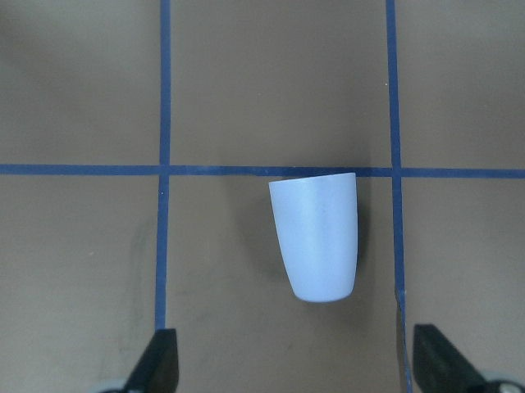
* **max dimension of the cup at (314, 208):** 10.8 centimeters.
* **the cup at (314, 208) breadth:** 6.9 centimeters.
* **the cup at (314, 208) z distance from camera:** 31.6 centimeters.
